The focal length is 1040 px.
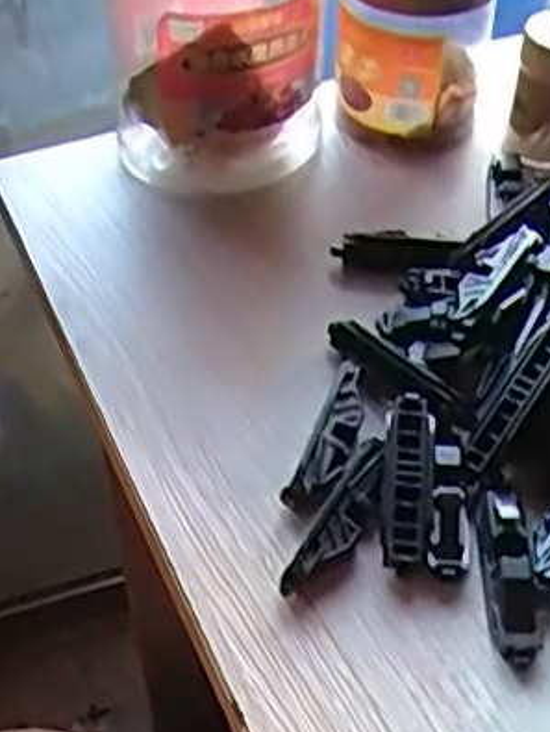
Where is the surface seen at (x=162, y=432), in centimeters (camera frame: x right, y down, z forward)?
(-5.1, 3.0, 47.4)

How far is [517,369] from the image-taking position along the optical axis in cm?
43.3

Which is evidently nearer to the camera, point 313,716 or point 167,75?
point 313,716

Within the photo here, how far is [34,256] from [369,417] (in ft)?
0.656

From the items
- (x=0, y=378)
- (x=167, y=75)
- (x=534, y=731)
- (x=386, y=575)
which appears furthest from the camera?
(x=0, y=378)

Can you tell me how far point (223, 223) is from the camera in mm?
588

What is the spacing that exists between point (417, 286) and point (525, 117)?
157 millimetres

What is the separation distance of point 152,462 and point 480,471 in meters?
0.141

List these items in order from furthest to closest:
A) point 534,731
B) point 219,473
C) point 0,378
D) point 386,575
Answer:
point 0,378 → point 219,473 → point 386,575 → point 534,731

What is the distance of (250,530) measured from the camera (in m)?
0.424

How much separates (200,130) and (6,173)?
11.1 centimetres

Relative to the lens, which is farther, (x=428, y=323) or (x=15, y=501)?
(x=15, y=501)

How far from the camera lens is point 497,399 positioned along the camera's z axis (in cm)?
43.4

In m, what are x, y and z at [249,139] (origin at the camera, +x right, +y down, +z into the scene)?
(-0.014, -0.125, 0.583)

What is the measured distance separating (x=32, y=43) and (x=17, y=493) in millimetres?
599

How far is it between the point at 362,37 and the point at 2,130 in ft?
2.418

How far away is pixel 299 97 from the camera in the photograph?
1.877 ft

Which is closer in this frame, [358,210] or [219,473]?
[219,473]

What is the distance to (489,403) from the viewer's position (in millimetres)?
439

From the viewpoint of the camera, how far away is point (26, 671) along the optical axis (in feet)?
3.821

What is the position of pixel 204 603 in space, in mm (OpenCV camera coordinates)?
(-27, 92, 403)

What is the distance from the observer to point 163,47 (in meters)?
0.524

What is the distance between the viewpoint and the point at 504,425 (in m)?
0.427
